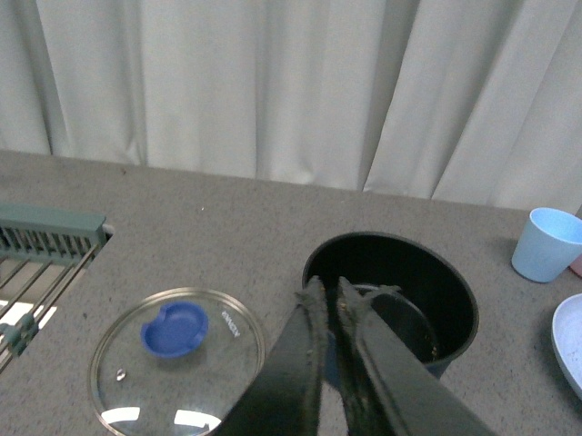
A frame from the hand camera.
Question: Would the surface at <165, 411> be more than 20 centimeters from the camera in this shot? Reply YES or NO.
Answer: YES

Question: depth of the surface at <516, 34>
(in centimetres)
Answer: 47.3 centimeters

Question: Which one's further back, the surface at <552, 282> or the surface at <577, 331>?
Answer: The surface at <552, 282>

Question: how far is the surface at <577, 331> from the surface at <516, 34> in real life
(in centimetres)
Answer: 38.1 centimeters

